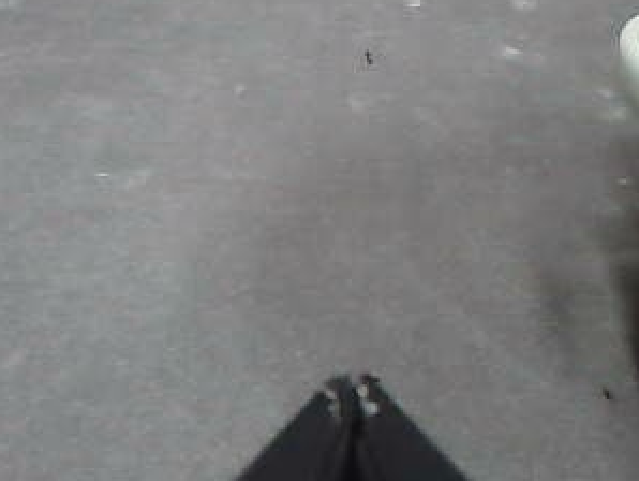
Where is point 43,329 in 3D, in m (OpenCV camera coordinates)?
(-0.091, 0.029, 0.328)

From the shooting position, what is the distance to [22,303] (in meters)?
0.340

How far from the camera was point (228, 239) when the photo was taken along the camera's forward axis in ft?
1.216

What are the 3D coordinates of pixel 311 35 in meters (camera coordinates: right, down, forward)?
(-0.004, -0.113, 0.533)

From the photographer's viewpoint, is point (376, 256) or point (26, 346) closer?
point (26, 346)

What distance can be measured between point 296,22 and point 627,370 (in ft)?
1.016

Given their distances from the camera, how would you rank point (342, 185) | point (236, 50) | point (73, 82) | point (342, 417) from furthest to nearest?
point (236, 50) → point (73, 82) → point (342, 185) → point (342, 417)

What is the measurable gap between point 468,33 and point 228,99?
152mm

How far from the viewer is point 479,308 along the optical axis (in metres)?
0.336

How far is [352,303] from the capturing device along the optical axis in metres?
0.338

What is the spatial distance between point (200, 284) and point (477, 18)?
285 mm

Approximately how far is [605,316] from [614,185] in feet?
0.295

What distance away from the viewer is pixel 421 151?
1.402 feet

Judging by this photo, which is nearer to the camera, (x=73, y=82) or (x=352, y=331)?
(x=352, y=331)

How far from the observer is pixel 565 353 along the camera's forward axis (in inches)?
12.48

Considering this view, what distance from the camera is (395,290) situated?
1.131 feet

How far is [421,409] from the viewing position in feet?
0.972

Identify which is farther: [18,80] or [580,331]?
[18,80]

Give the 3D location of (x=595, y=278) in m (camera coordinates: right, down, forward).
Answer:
(0.100, 0.014, 0.350)

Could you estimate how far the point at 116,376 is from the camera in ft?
1.013

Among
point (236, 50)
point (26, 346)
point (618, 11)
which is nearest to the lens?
point (26, 346)

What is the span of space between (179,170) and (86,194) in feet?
0.131

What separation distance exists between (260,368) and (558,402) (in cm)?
9.4
